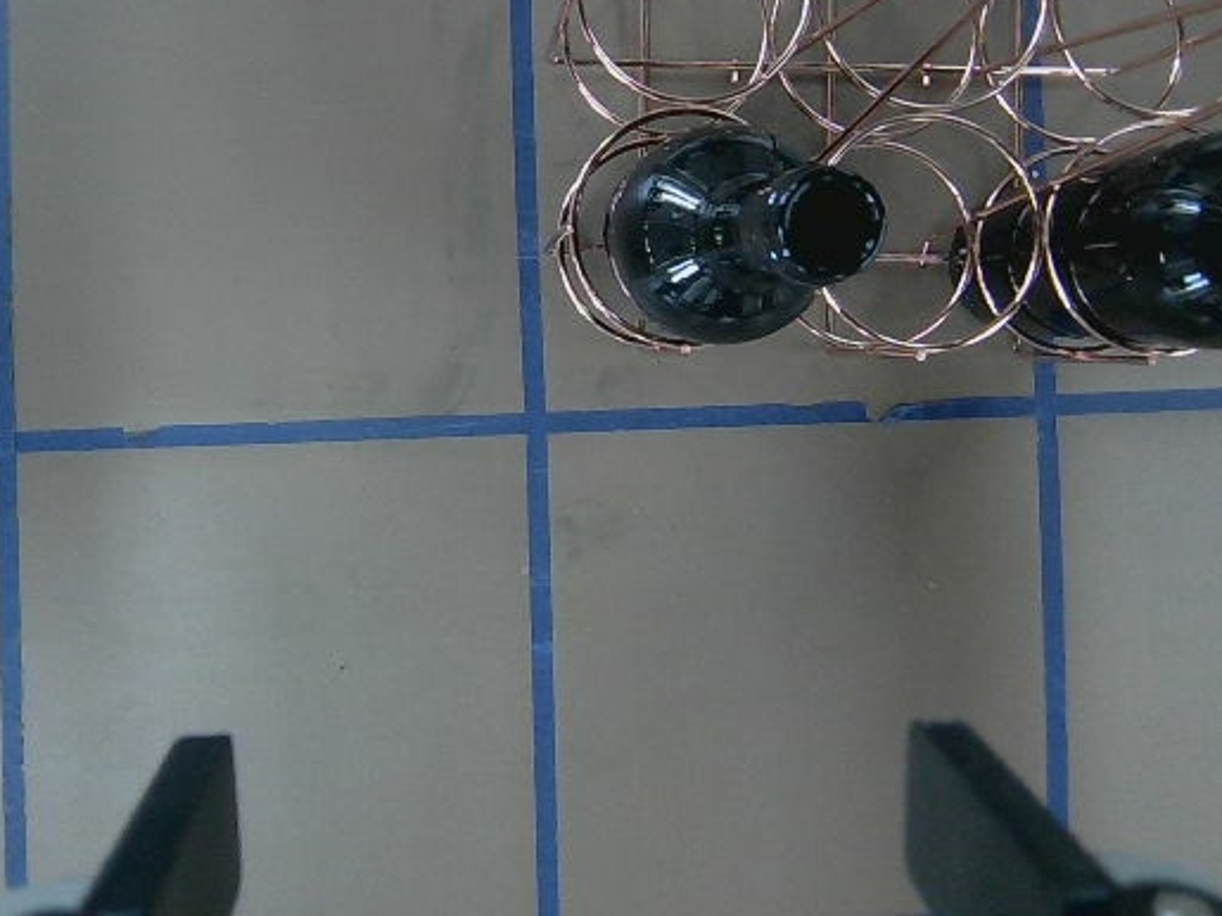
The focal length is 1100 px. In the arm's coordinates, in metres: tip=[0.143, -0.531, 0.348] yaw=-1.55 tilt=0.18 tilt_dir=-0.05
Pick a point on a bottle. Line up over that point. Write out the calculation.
Bottle: at (727, 229)
Where the gripper would land: (503, 525)
Offset right in the picture: about 0.060 m
Offset up in the picture: about 0.100 m
Picture right, in the arm's axes = (cos(yaw), sin(yaw)) = (cos(-1.55), sin(-1.55)) = (0.021, -1.000)
Picture up, in the arm's axes = (-sin(yaw), cos(yaw)) = (1.000, 0.021)
Move = offset right * picture right + offset up * picture up = 0.060 * (0.021, -1.000) + 0.100 * (1.000, 0.021) = (0.101, -0.058) m
Goal = tip + move = (0.143, -0.531) + (0.101, -0.058) = (0.244, -0.589) m
Length of the move = sqrt(0.101^2 + (-0.058)^2) = 0.116 m
Already lined up (within 0.02 m)? 0.116 >= 0.02, so no
